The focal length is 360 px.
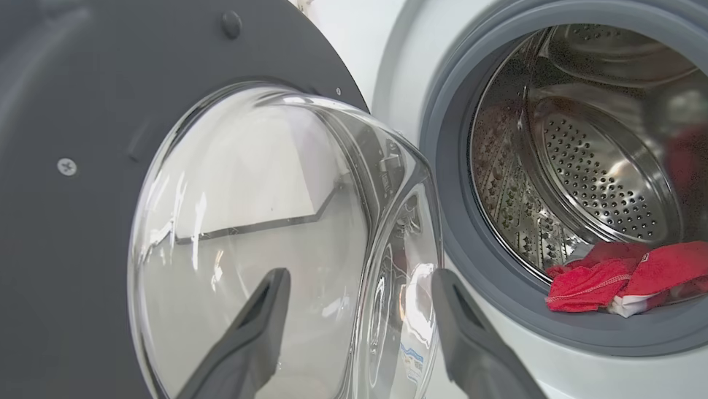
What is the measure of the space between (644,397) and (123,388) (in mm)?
429

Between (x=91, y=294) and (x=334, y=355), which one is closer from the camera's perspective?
(x=91, y=294)

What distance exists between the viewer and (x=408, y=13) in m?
0.378

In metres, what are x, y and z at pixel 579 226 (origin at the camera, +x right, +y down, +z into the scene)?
(0.414, 0.051, 0.657)

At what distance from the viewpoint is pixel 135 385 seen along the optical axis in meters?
0.163

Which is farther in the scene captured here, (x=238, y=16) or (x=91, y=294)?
(x=238, y=16)

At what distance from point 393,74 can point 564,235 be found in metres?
0.447

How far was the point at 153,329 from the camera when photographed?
167 millimetres

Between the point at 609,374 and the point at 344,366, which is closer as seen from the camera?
the point at 344,366

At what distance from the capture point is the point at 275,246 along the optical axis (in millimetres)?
205

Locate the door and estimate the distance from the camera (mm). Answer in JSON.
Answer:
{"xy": [14, 214], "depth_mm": 132}

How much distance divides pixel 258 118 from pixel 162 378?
152mm

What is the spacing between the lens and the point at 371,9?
40.3 cm

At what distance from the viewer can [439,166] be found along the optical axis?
1.441ft

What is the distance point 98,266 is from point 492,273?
41.2 centimetres

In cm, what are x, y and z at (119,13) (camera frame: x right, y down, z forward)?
(-11.5, -9.1, 17.4)

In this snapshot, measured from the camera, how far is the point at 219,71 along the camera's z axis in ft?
0.724

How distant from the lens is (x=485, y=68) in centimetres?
39.8
